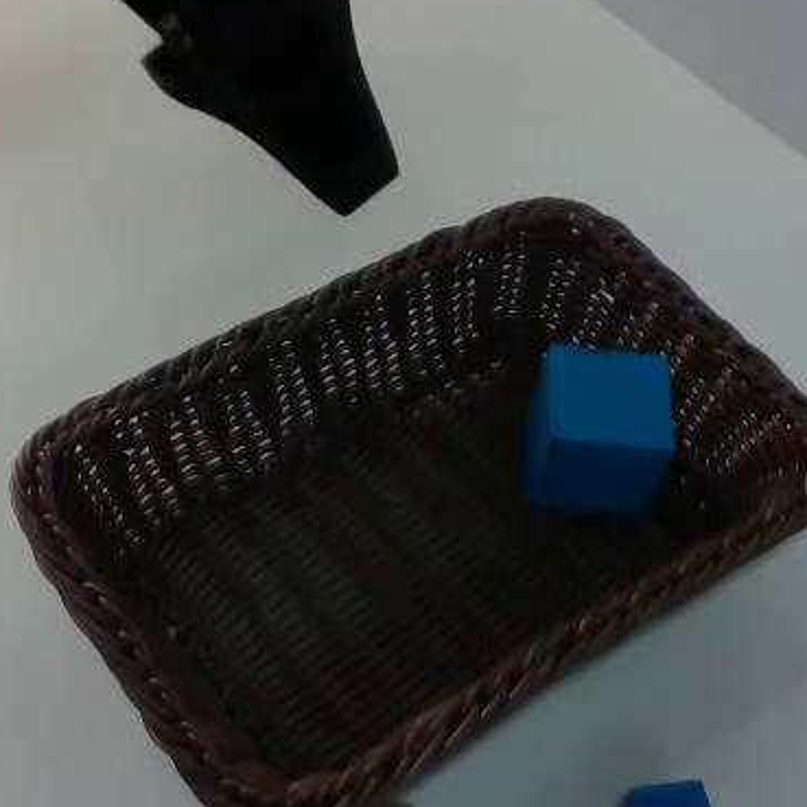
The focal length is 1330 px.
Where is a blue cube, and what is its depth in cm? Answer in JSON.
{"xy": [600, 455], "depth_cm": 53.3}
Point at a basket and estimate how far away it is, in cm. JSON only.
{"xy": [283, 528], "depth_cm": 56.2}
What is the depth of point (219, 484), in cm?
56.7
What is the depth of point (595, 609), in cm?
48.5
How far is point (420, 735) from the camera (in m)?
0.455
